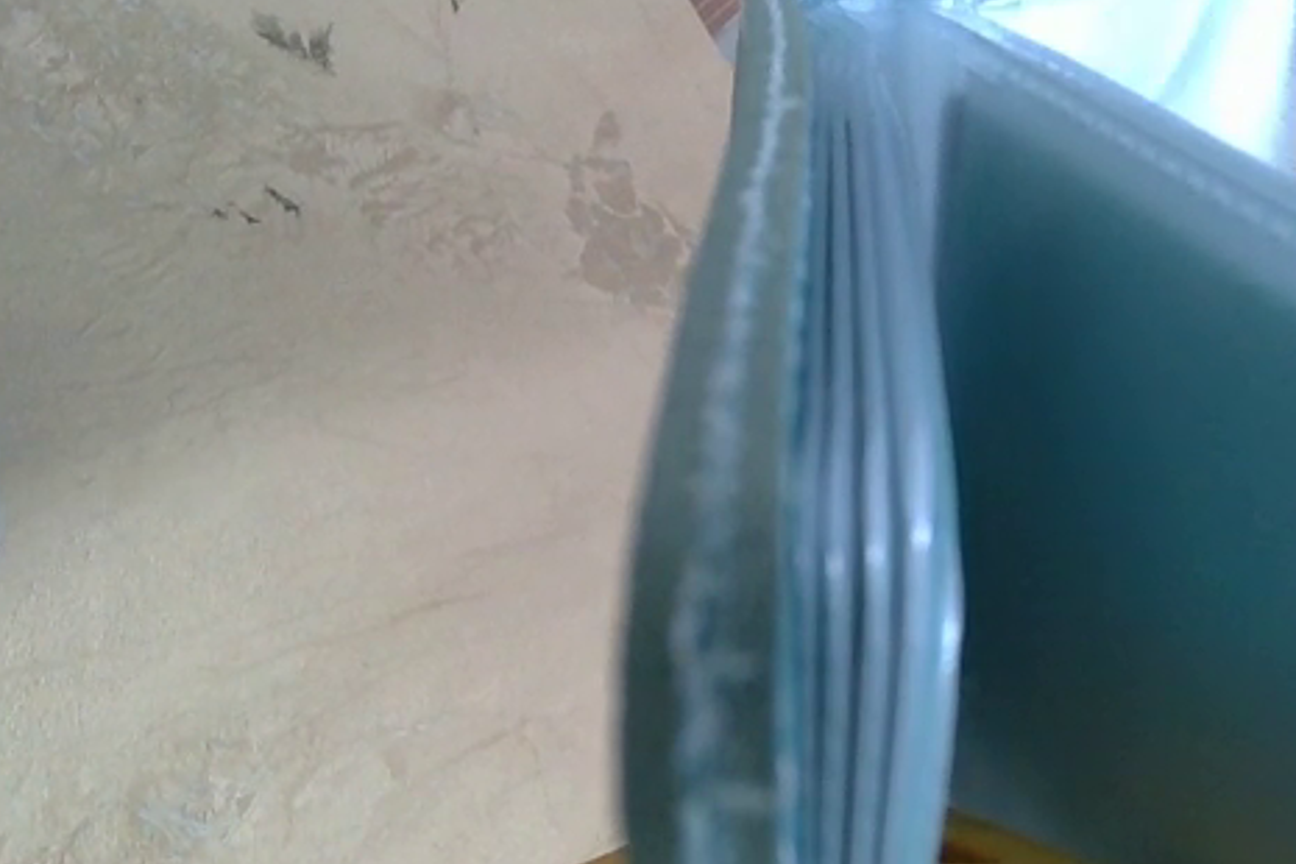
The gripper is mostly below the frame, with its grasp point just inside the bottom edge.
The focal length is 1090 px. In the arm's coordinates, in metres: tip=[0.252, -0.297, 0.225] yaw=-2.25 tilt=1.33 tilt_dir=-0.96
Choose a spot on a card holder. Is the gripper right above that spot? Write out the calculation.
Card holder: at (1258, 503)
Spot straight below the gripper: (806, 852)
Offset right in the picture: about -0.015 m (measured in the arm's xy plane; from this camera angle, the point appears right of the landing spot)
Offset up in the picture: about 0.003 m
Picture right, in the arm's axes = (cos(yaw), sin(yaw)) = (cos(-2.25), sin(-2.25)) = (-0.628, -0.778)
Picture up, in the arm's axes = (-sin(yaw), cos(yaw)) = (0.778, -0.628)
Move = offset right * picture right + offset up * picture up = -0.015 * (-0.628, -0.778) + 0.003 * (0.778, -0.628) = (0.012, 0.010) m
New position = tip + move = (0.252, -0.297) + (0.012, 0.010) = (0.264, -0.287) m
Length of the move = sqrt(0.012^2 + 0.010^2) = 0.016 m
Lined up (within 0.02 m)? 0.016 < 0.02, so yes
